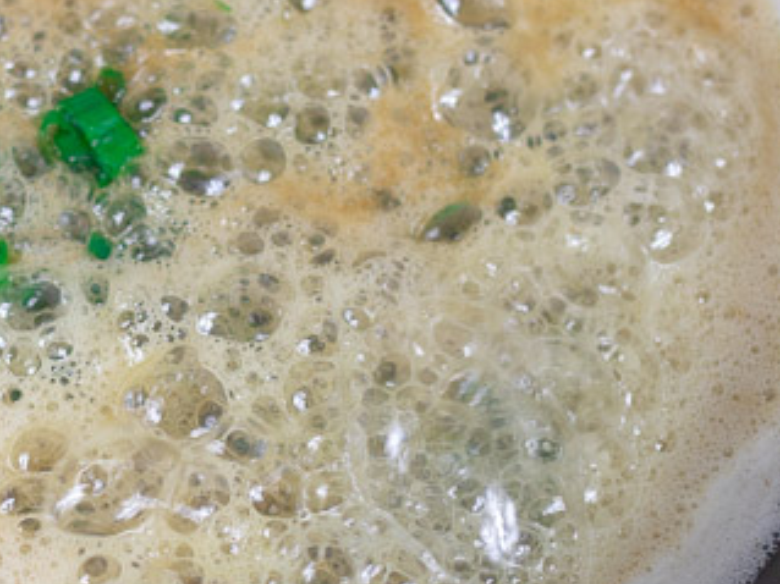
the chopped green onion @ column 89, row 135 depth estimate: 41.3 centimetres
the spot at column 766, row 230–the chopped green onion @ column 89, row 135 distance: 11.0 centimetres
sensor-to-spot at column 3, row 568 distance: 39.4 centimetres
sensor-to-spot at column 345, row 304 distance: 41.0 centimetres
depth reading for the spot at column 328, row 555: 39.5 centimetres
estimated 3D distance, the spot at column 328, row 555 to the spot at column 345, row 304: 4.1 centimetres
